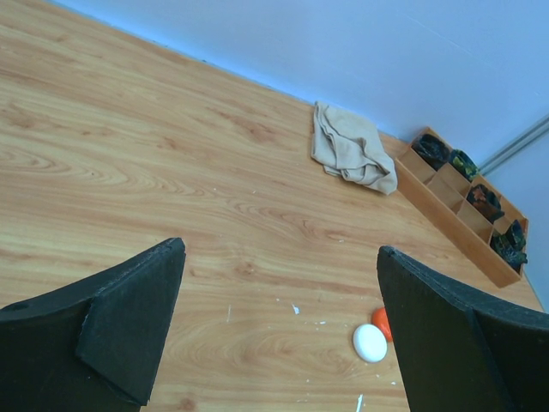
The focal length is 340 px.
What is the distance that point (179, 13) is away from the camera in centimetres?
61.2

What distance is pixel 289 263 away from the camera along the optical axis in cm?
48.2

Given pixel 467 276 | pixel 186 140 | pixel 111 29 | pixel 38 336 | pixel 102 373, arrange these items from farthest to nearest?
pixel 467 276
pixel 111 29
pixel 186 140
pixel 102 373
pixel 38 336

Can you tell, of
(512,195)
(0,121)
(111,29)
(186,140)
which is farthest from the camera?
(512,195)

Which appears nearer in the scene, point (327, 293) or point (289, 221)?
point (327, 293)

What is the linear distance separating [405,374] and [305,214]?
1.452ft

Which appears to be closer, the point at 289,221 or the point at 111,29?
the point at 289,221

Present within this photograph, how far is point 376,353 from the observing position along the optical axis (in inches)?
17.35

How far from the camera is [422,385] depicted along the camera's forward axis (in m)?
0.100

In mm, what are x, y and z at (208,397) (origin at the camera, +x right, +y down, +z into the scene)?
(-74, 193, 340)

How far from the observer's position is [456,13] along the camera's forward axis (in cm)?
64.3

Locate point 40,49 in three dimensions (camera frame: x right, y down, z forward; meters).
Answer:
(-0.357, -0.238, 0.494)

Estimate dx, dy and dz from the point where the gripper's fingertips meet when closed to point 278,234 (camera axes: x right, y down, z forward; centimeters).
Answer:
(-0.1, 2.0, 35.4)

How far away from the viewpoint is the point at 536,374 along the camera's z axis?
2.22 inches

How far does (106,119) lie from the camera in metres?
0.479

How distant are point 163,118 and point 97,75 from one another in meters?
0.119

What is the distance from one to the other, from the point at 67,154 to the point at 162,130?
0.457 ft

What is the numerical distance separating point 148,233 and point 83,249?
73mm

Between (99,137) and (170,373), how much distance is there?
32.1 cm

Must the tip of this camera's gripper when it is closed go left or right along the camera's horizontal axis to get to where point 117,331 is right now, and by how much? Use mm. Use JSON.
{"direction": "left", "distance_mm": 44}

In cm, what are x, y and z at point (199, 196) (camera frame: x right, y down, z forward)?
(-11.4, -1.7, 47.6)

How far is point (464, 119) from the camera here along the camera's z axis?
2.841 ft

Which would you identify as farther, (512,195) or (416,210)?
(512,195)

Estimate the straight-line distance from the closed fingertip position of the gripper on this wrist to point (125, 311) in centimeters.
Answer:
6.9

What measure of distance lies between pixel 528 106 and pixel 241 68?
72.8 cm

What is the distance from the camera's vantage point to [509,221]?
0.792 m

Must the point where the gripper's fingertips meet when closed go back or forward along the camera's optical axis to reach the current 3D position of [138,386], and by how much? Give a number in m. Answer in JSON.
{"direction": "back", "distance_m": 0.043}
